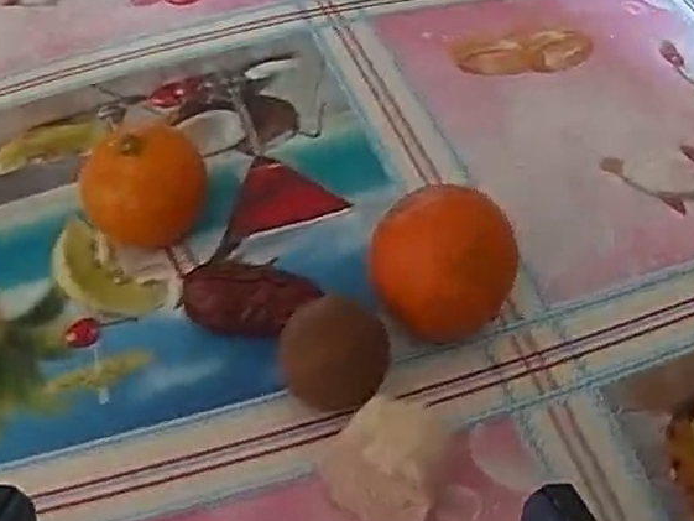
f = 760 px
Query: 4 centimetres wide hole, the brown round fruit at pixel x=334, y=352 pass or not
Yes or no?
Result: yes
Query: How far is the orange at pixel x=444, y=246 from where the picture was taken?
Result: 15.0 centimetres
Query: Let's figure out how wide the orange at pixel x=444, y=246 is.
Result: 3.1 centimetres
